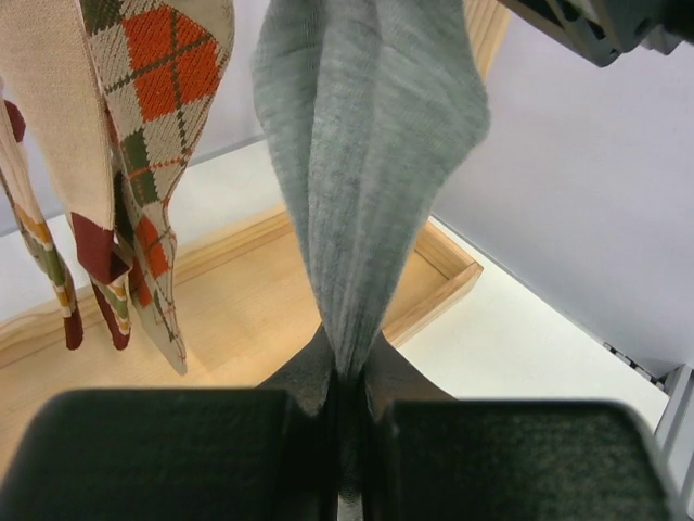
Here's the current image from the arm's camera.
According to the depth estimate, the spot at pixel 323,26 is 7.9 cm from the camera.
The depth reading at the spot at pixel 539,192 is 60.2 cm.
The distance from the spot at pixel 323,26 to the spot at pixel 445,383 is 46.8 cm.
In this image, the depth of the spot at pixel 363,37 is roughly 7.6 cm.
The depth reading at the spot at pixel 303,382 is 8.7 cm.
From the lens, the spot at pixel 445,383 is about 49.4 cm away.
